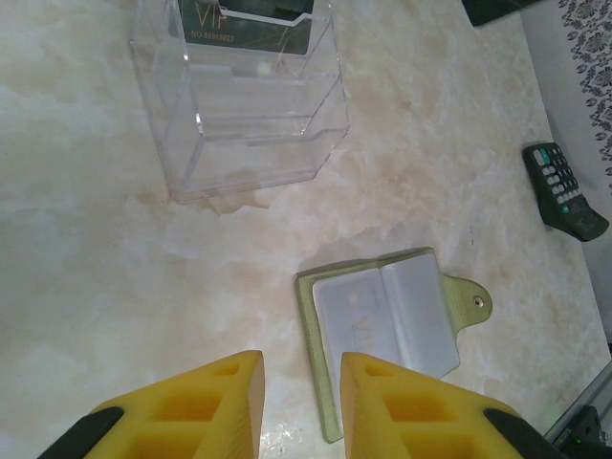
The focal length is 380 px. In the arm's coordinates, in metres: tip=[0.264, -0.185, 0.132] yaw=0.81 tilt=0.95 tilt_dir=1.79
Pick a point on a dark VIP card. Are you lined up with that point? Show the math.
Dark VIP card: at (207, 26)
Going straight down, the gripper lands at: (152, 355)
Gap right in the picture ≈ -0.007 m (measured in the arm's xy plane; from this camera angle, the point appears right of the landing spot)
Gap up in the picture ≈ 0.159 m
Picture right, in the arm's axes = (cos(yaw), sin(yaw)) = (cos(0.81), sin(0.81)) = (0.689, 0.724)
Picture up, in the arm's axes = (-sin(yaw), cos(yaw)) = (-0.724, 0.689)
Move = gap right * picture right + gap up * picture up = -0.007 * (0.689, 0.724) + 0.159 * (-0.724, 0.689) = (-0.120, 0.104) m
Goal = tip + move = (0.264, -0.185) + (-0.120, 0.104) = (0.144, -0.081) m
Distance to move = sqrt((-0.120)^2 + 0.104^2) = 0.159 m
Lined up (within 0.02 m)? 0.159 >= 0.02, so no
